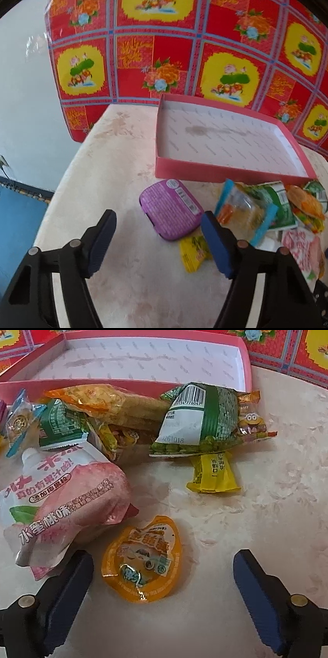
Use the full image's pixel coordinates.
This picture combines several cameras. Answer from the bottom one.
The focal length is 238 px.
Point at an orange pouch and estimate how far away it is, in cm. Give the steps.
Position in the image: (142, 559)
Opposite edges: (103, 578), (181, 548)
Span in pixels = √((181 - 103)² + (578 - 548)²) = 84 px
Real span ≈ 3.9 cm
Distance = focal length × real span / span in pixels = 238 × 3.9 / 84 = 11.0 cm
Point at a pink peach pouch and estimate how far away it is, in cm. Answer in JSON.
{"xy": [63, 509], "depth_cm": 10.2}
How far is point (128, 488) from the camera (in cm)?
11.5
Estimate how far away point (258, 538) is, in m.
0.13
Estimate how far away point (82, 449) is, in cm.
13.1
